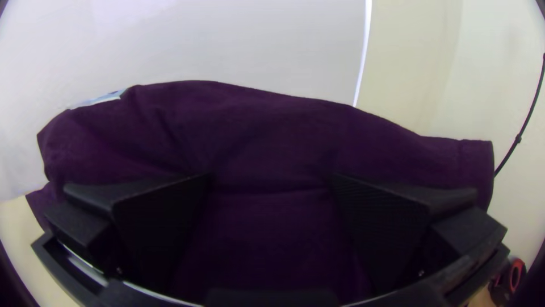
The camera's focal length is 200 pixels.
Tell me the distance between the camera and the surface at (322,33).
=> 414 millimeters
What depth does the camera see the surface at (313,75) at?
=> 485 millimeters
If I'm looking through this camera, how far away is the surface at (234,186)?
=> 91 millimeters
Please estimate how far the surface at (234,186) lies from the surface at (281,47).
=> 377 millimeters
